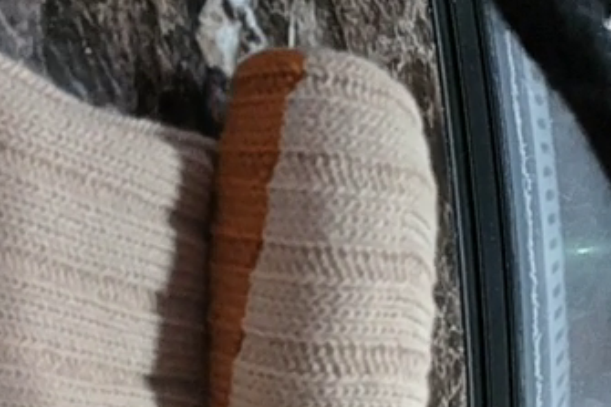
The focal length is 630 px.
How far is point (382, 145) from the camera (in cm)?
8.3
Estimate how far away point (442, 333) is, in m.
0.170
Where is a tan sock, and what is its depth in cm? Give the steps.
Pixel: (325, 212)
Edge pixels: (212, 330), (431, 330)
Apparent span = 431 - 212 = 219 px
Physical span ~ 3.0 cm
Distance from the camera = focal length * physical span / apparent span = 630 * 3.0 / 219 = 8.6 cm
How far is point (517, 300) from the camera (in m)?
0.225
